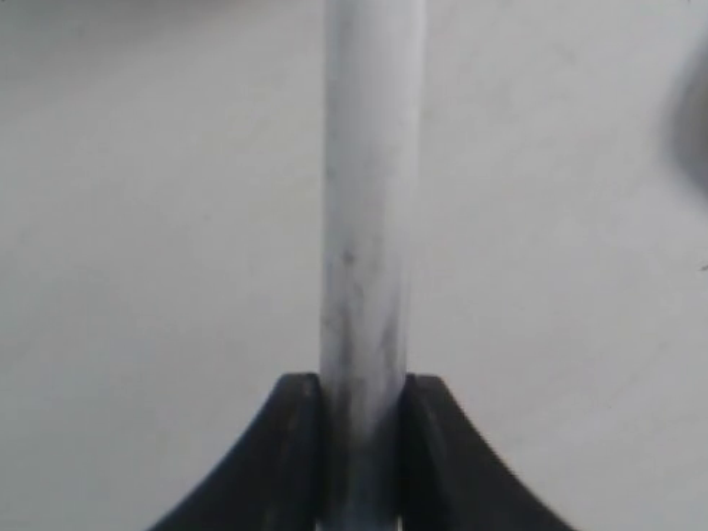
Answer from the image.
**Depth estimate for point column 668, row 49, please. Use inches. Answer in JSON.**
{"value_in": 10.8}

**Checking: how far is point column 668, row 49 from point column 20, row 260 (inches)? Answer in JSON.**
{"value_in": 10.9}

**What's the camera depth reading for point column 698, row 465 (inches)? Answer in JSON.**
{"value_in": 11.5}

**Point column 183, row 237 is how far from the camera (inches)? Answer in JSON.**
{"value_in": 11.8}

